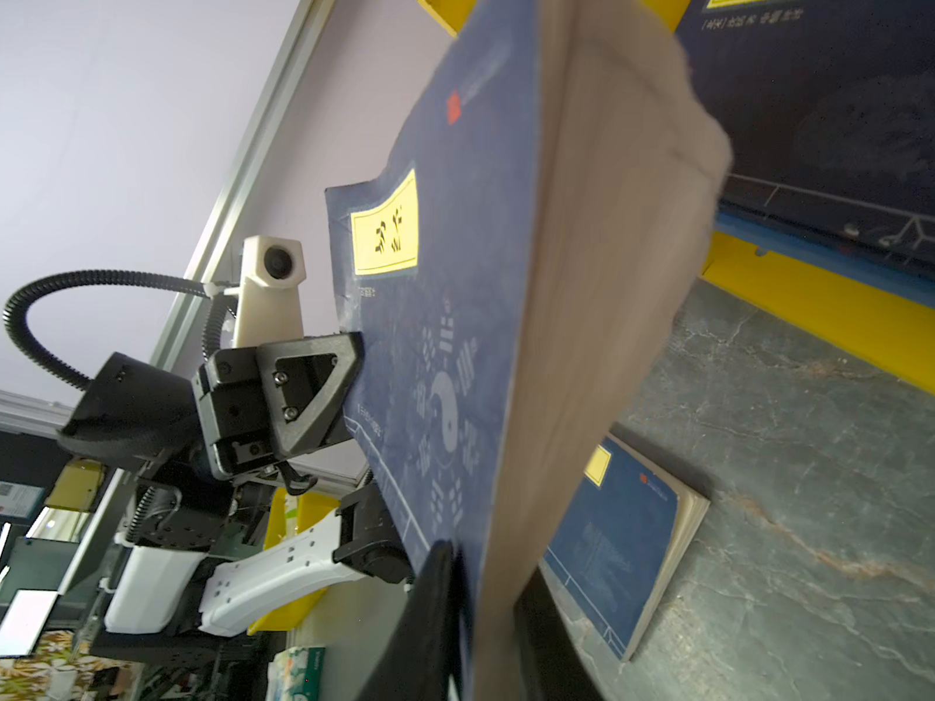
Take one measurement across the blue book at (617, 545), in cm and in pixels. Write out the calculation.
True span ≈ 13.0 cm
Opposite edges: (583, 611), (658, 466)
Span in the image = √((658 - 583)² + (611 - 466)²) = 163 px
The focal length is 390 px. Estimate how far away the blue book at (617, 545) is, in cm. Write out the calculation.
Depth = focal length × true span / span in the image = 390 × 13.0 / 163 = 31.1 cm
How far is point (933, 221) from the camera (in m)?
0.125
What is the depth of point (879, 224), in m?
0.137
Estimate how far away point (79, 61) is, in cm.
43.3
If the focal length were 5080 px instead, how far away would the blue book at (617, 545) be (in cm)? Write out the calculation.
Depth = focal length × true span / span in the image = 5080 × 13.0 / 163 = 405.2 cm
